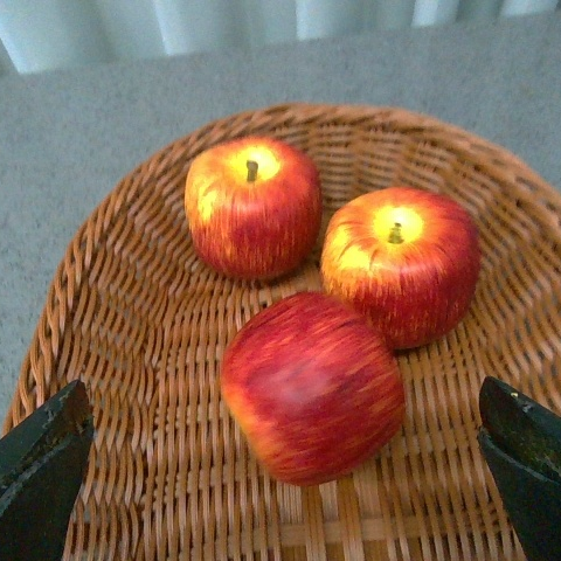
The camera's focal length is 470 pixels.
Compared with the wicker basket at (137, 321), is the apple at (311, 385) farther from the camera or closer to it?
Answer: closer
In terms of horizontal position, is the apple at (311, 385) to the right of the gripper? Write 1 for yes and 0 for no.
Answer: 1
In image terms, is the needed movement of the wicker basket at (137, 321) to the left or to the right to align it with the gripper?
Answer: right
